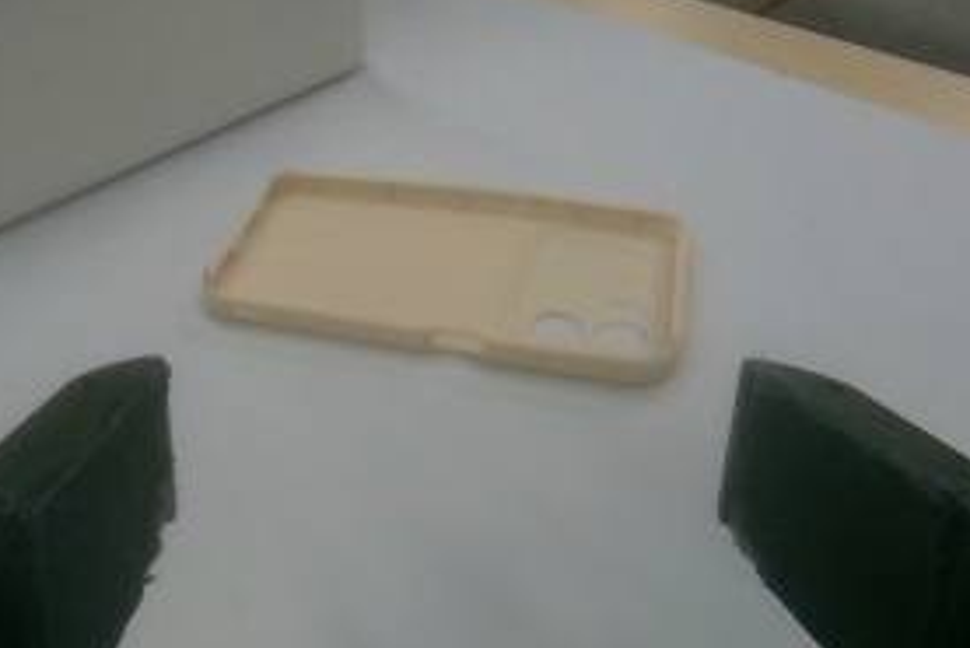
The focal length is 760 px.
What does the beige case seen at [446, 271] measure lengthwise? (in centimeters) 17 cm
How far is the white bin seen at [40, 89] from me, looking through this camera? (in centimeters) 30 cm
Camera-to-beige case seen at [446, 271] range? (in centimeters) 28 cm
